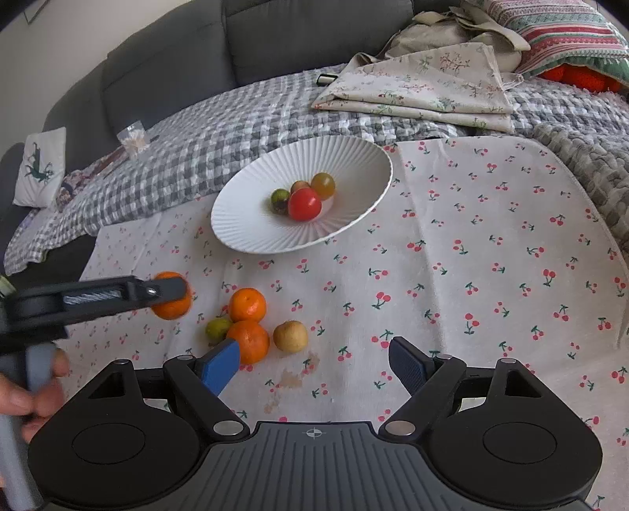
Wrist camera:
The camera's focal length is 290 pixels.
The red tomato is approximately 37 mm in width.
To fit around the pale yellow fruit at (291, 334), the fingers should spread 28 mm.
The cherry-print cloth at (486, 256) and the pale yellow fruit at (291, 334) are 185 mm apart.
For the red tomato versus the small green fruit at (217, 329), the deeper object is the red tomato.
The vector from the red tomato at (304, 203) to the white ribbed plate at (245, 224) has a length of 73 mm.
